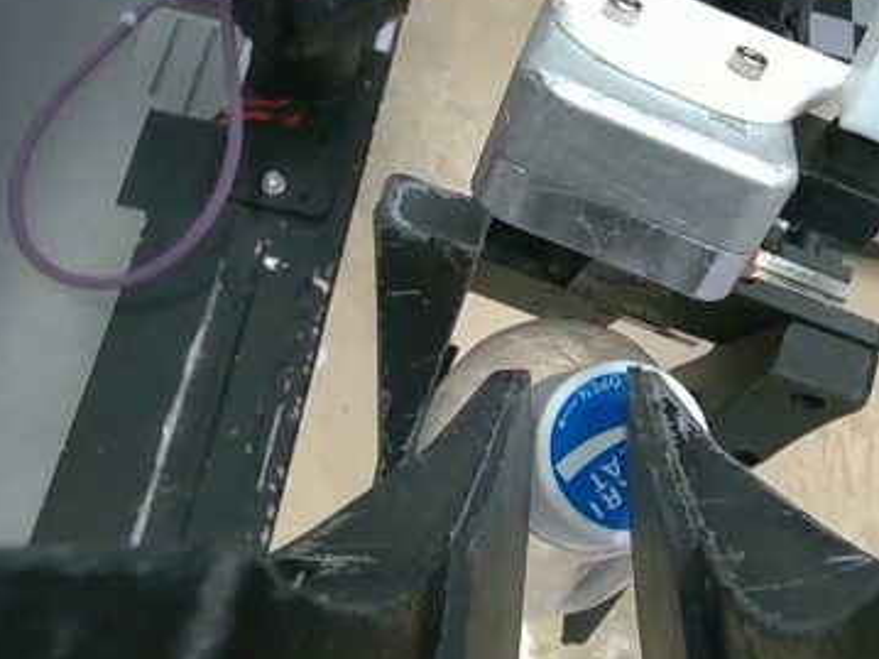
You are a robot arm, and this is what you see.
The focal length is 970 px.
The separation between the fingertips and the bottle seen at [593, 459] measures 1 cm.
